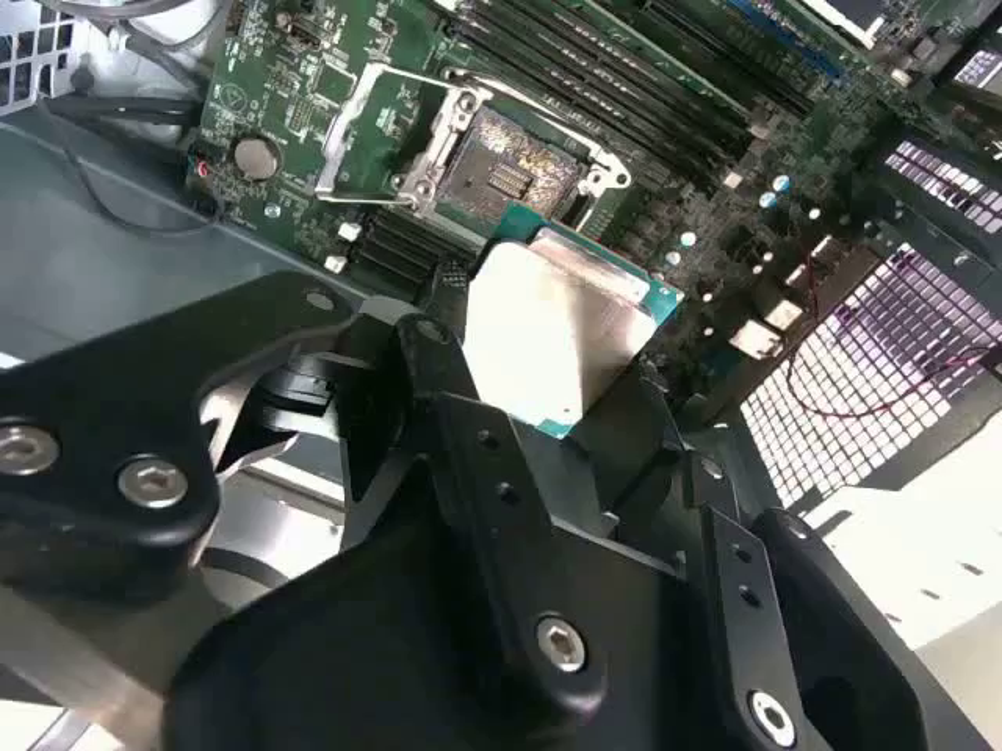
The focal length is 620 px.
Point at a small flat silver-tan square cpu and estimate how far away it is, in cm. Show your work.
Pixel: (556, 335)
Opposite edges: (469, 283), (623, 368)
Apparent size = √((623 − 469)² + (368 − 283)²) = 176 px
Physical size ≈ 4.2 cm
Depth = focal length × physical size / apparent size = 620 × 4.2 / 176 = 14.8 cm
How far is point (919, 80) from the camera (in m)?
0.231
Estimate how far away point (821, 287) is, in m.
0.313
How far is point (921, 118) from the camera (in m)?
0.235
